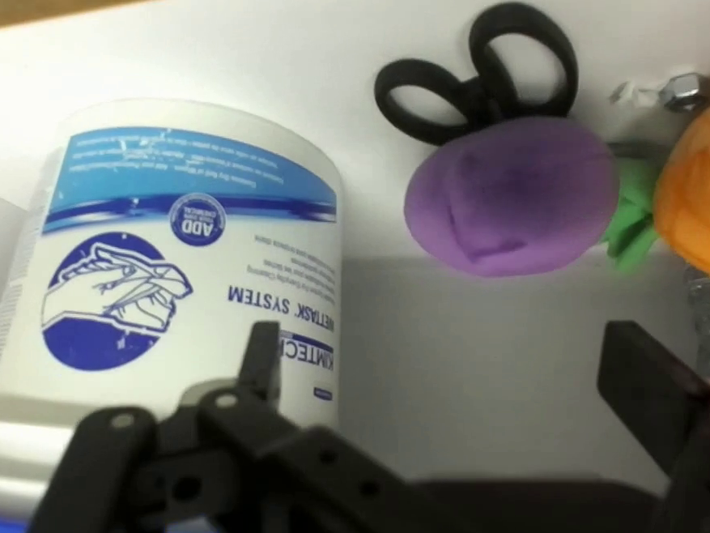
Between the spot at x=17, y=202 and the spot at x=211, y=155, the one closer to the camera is the spot at x=211, y=155.
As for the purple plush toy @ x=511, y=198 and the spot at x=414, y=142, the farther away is the spot at x=414, y=142.
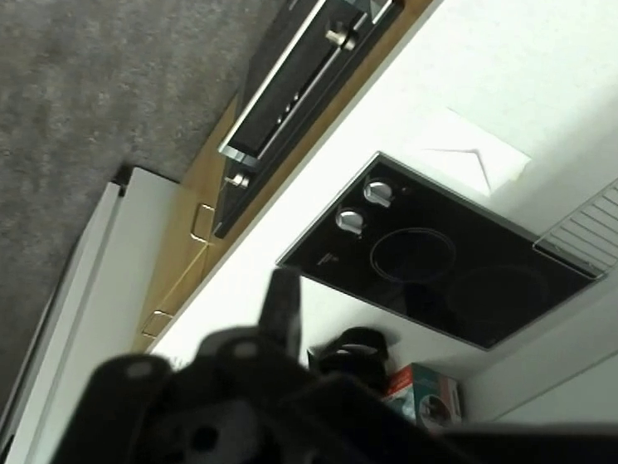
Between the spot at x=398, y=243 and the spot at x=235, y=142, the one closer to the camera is the spot at x=398, y=243.
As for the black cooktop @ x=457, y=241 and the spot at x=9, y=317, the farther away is the spot at x=9, y=317.
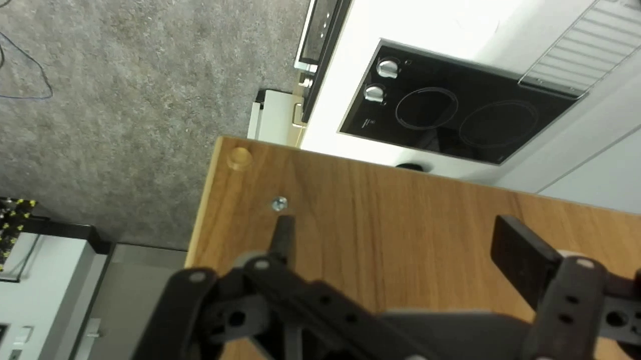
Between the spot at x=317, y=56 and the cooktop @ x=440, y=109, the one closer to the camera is the cooktop @ x=440, y=109.
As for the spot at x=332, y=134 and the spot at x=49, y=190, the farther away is the spot at x=49, y=190.
